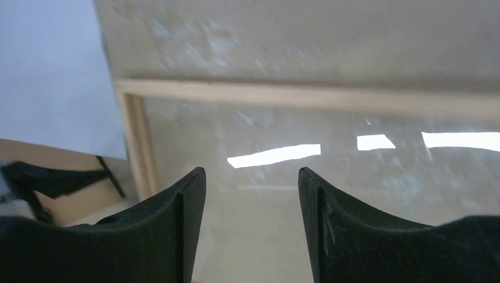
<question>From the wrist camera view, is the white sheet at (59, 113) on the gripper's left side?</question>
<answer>Yes.</answer>
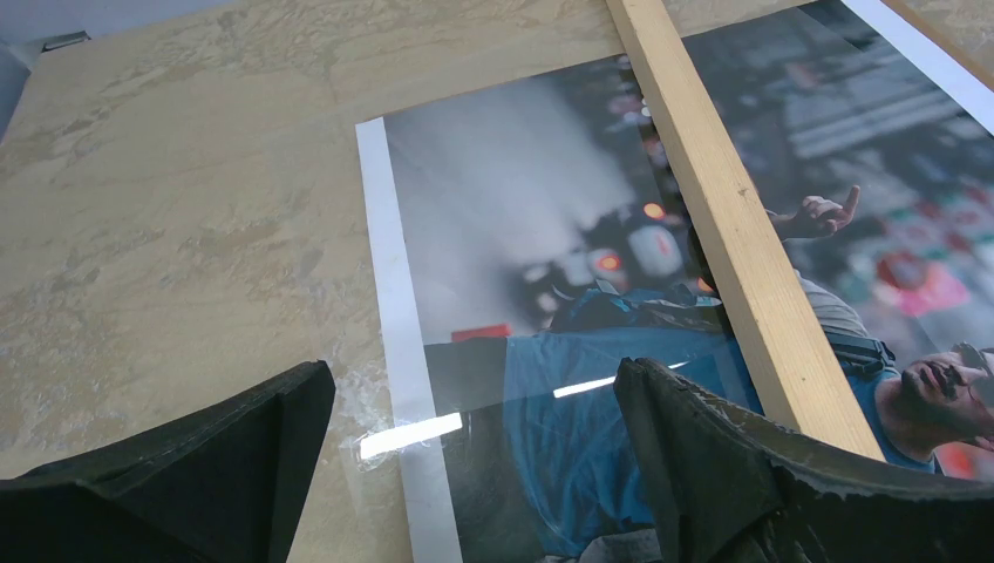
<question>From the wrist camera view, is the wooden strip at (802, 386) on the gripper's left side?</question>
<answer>No.</answer>
